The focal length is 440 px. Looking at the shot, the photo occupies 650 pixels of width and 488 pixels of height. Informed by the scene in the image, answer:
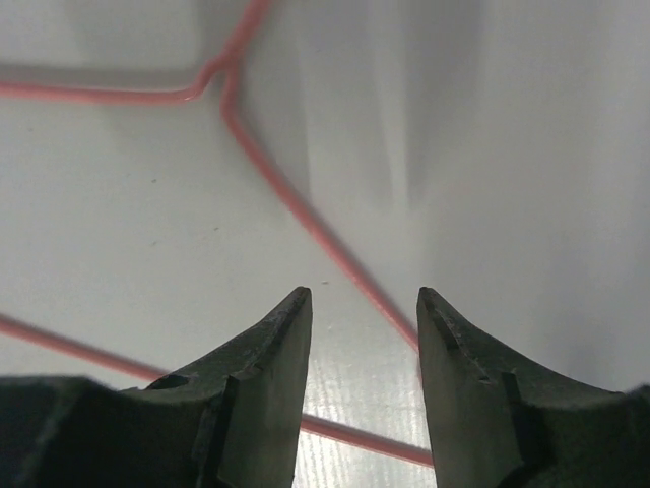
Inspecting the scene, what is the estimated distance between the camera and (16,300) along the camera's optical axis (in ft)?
0.582

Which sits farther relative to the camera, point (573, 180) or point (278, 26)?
point (573, 180)

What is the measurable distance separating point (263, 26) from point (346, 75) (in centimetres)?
3.0

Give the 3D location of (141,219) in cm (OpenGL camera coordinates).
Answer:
(-6.6, 0.9, -16.5)

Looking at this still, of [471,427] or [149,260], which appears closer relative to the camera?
[471,427]

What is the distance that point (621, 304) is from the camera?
184mm

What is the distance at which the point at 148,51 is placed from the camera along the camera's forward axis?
0.143 metres

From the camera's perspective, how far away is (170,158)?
157 mm

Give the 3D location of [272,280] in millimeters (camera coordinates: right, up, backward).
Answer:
(-20, -14, -176)

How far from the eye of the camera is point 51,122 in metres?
0.152

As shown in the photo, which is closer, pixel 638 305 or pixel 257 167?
pixel 257 167

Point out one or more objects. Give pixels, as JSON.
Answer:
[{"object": "pink hanger", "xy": [68, 93]}]

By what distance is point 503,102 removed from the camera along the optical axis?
15.0cm

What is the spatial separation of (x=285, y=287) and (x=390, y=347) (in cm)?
5.4

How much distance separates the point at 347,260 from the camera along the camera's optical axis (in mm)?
173

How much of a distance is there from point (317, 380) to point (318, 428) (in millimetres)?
28

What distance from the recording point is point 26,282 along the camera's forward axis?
17.4 cm

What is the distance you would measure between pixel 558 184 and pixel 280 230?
109mm
